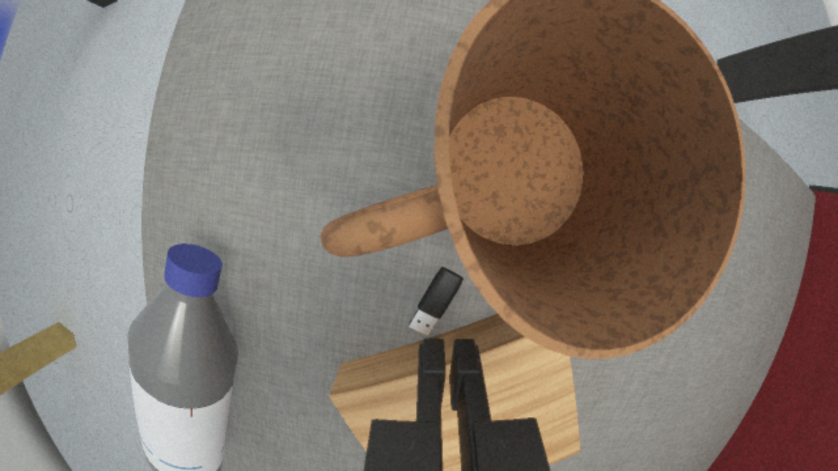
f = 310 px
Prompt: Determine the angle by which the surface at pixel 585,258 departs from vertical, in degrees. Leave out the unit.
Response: 4

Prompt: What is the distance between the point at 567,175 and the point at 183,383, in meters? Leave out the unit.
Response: 0.22

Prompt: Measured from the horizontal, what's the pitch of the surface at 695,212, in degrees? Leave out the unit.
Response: 86

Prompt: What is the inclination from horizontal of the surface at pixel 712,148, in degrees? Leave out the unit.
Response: 87

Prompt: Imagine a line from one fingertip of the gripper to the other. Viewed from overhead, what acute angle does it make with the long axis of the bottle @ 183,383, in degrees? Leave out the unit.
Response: 66

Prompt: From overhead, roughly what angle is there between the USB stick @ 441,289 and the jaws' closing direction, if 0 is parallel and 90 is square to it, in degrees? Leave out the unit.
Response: 63

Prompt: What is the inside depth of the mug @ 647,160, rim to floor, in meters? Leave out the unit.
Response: 0.09

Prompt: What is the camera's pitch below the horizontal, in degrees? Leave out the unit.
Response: 80

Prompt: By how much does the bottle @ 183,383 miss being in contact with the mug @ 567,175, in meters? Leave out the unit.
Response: 0.07

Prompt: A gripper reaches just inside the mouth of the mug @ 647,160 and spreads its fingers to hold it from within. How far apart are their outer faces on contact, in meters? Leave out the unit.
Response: 0.09

